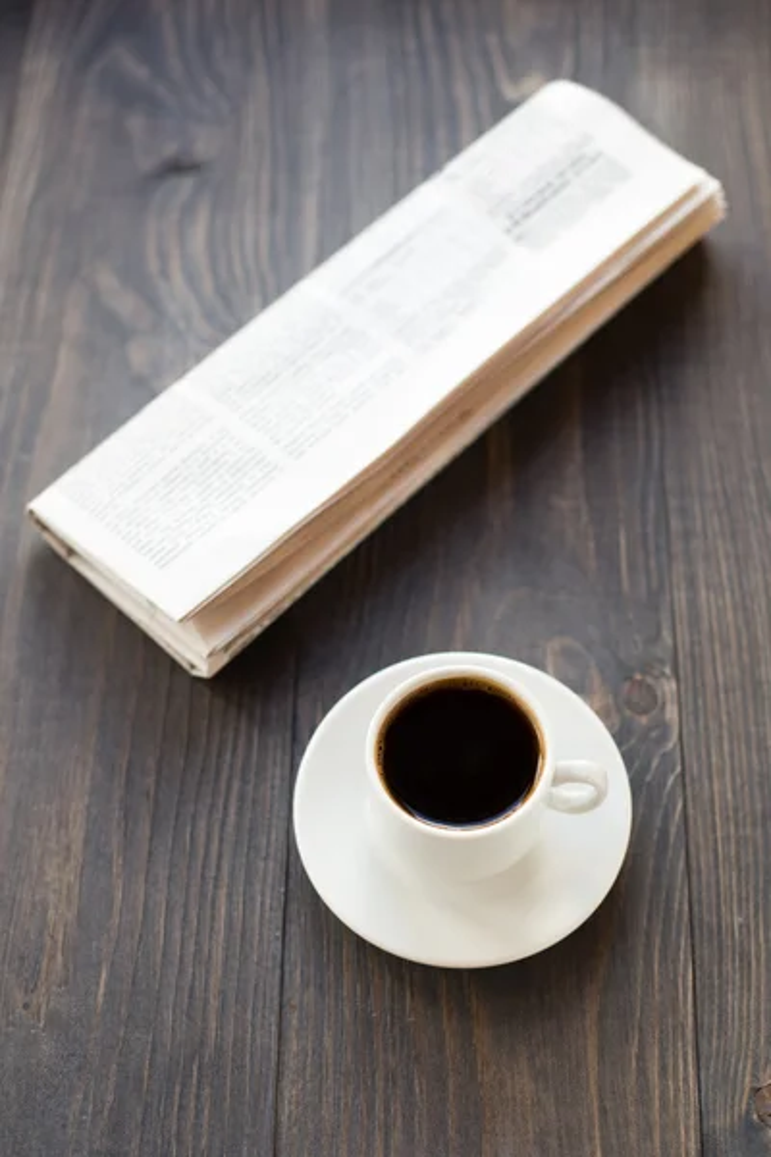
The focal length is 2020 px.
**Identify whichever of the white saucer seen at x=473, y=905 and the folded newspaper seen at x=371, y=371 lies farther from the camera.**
the folded newspaper

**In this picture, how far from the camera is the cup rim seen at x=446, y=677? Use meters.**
about 0.749 meters

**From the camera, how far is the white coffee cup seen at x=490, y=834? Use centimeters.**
about 72.1 centimeters

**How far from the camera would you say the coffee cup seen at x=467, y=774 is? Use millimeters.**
about 740 millimeters

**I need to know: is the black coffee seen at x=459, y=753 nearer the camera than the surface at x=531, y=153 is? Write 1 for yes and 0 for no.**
1

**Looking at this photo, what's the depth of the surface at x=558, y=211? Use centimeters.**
about 91.2 centimeters

